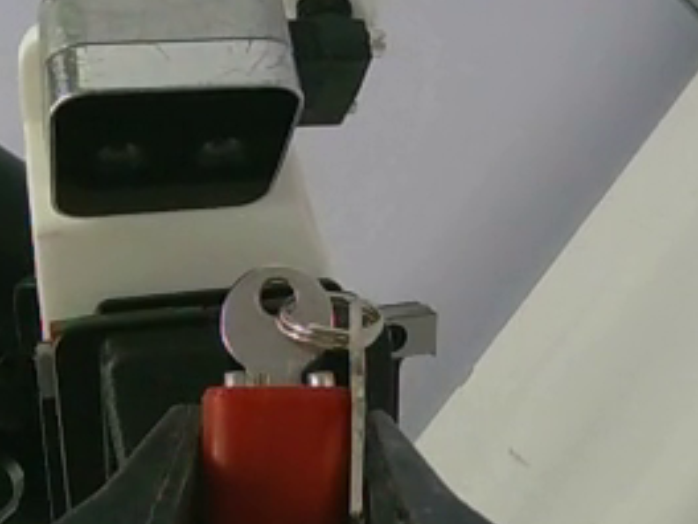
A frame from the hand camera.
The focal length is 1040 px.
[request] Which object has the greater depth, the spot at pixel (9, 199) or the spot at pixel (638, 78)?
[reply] the spot at pixel (638, 78)
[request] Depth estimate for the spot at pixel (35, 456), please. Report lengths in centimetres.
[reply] 29.0 centimetres
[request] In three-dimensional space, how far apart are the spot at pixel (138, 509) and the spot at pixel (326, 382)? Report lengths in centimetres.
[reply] 3.2 centimetres
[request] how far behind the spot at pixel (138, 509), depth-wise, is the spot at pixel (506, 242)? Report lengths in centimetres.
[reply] 81.9 centimetres
